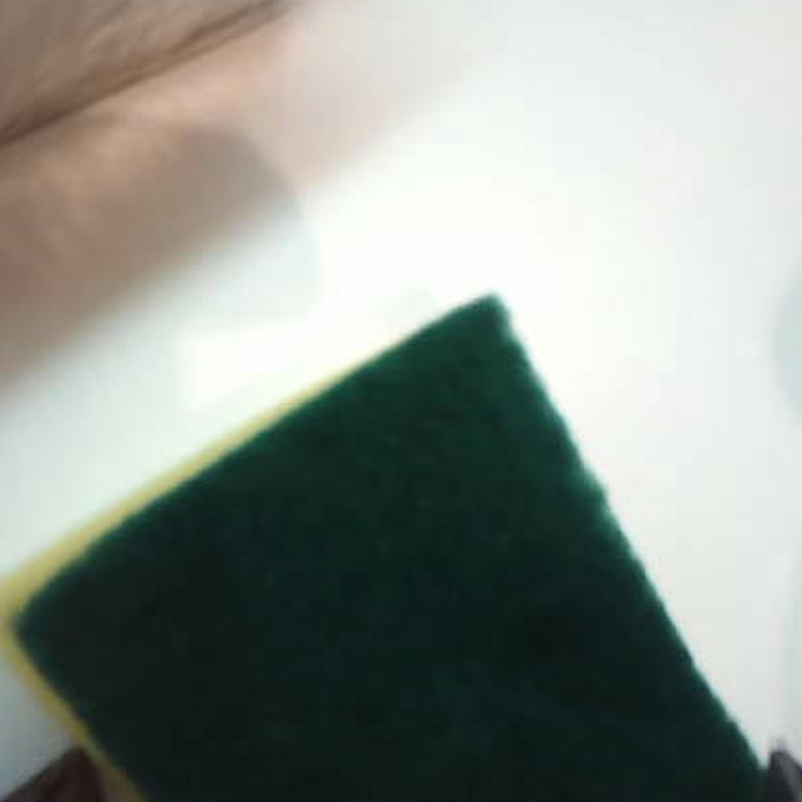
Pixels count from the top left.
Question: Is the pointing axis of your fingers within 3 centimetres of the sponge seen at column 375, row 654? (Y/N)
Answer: Y.

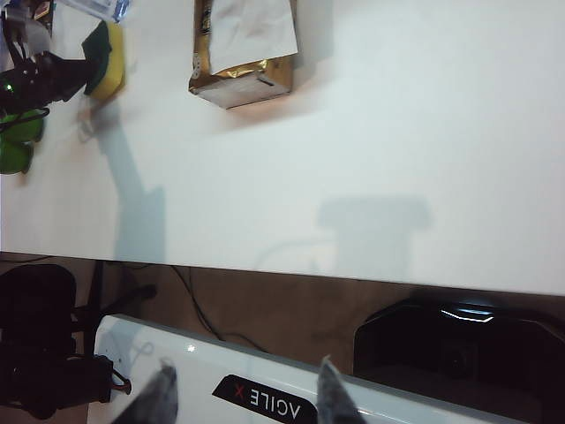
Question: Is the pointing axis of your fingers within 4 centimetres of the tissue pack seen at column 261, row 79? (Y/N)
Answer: Y.

